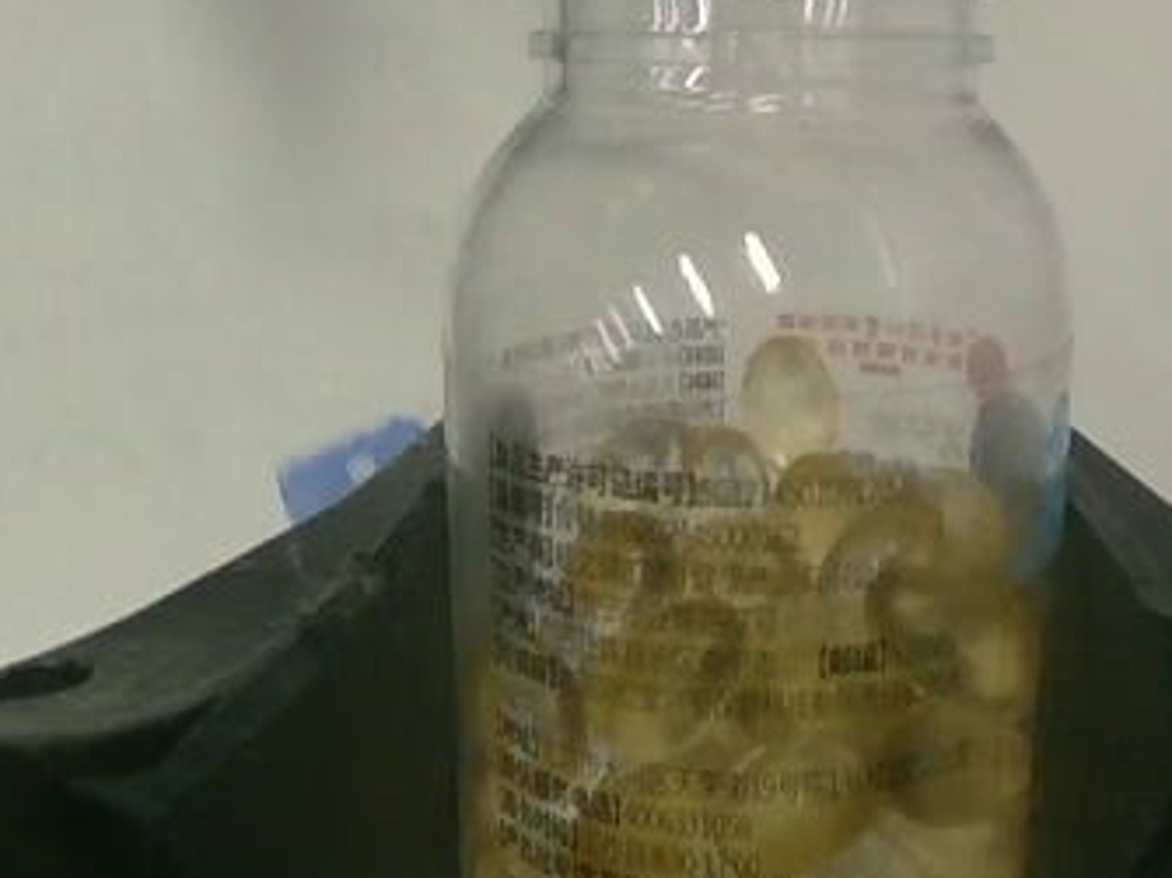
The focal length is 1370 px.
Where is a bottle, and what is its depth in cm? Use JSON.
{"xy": [760, 313], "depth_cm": 9.5}
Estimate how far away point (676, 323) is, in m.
0.096
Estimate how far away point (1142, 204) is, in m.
0.437
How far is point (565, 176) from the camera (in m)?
0.102
